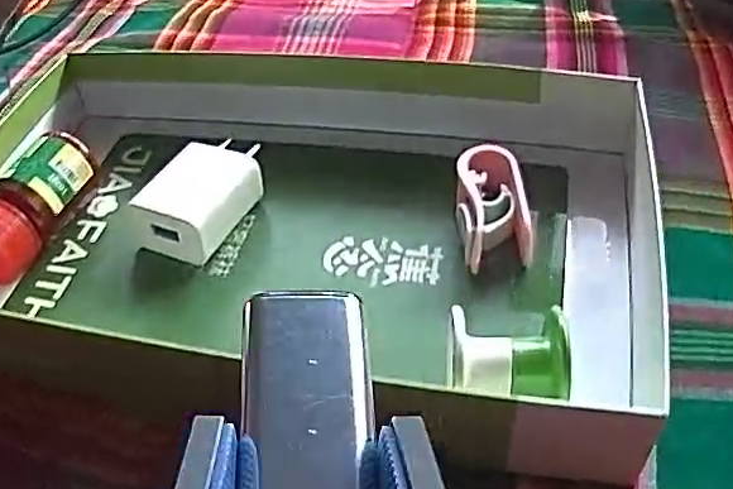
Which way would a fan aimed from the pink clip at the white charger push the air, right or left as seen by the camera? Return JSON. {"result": "left"}
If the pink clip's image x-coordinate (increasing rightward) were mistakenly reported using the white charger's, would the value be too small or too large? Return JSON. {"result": "too small"}
